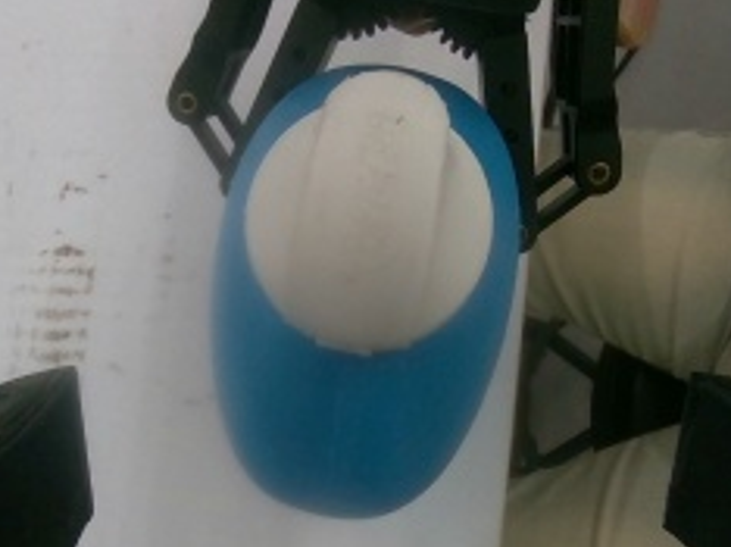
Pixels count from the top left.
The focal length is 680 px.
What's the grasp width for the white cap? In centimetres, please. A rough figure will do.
3cm
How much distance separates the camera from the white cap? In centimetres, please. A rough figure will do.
9cm
